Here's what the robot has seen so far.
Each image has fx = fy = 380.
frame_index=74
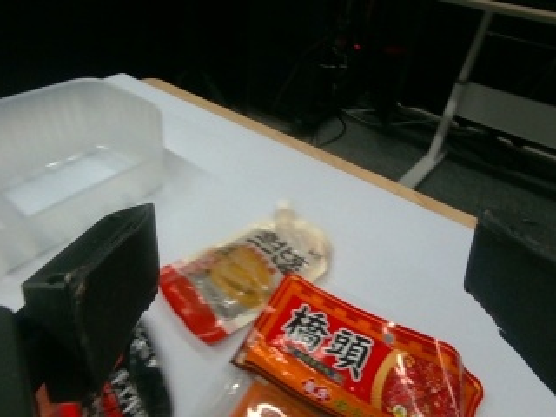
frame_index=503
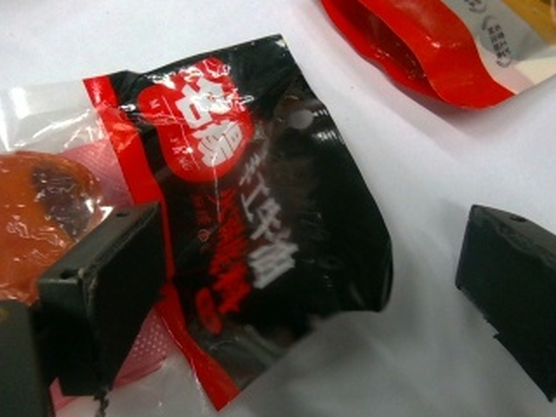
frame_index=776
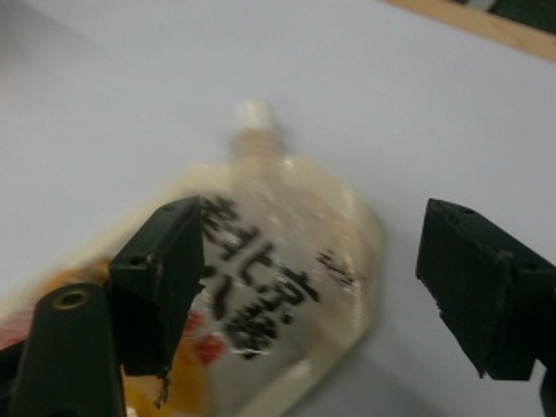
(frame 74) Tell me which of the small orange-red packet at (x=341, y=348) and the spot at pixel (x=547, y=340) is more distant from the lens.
the small orange-red packet at (x=341, y=348)
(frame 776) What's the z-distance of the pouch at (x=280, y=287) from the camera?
about 12.9 centimetres
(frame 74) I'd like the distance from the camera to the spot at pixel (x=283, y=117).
about 174.5 centimetres
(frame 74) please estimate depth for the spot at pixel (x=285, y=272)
about 34.6 centimetres
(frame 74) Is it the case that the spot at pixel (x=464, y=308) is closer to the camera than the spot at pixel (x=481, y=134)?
yes
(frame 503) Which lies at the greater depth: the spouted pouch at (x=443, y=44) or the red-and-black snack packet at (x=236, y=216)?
the spouted pouch
